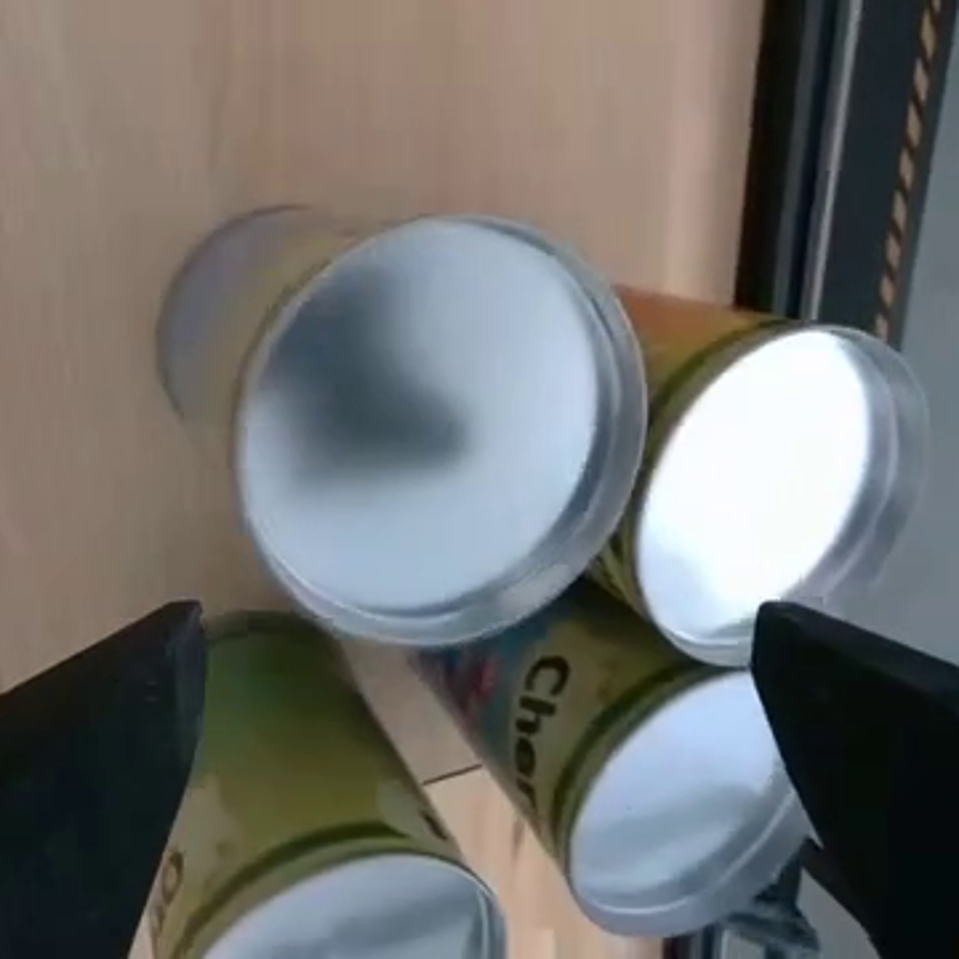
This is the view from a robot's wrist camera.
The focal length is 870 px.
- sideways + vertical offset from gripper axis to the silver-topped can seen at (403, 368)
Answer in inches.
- Left 0.5 inches and up 0.9 inches.
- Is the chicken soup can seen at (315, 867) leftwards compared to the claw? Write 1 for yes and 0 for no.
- 1
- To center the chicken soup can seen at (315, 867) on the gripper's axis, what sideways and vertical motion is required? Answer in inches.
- Left 1.2 inches and down 2.8 inches.
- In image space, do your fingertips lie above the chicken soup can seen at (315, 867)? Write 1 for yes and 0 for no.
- 1.
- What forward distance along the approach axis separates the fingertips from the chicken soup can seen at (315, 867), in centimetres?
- 3.4 centimetres.
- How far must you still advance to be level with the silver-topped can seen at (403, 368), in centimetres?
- 4.7 centimetres.
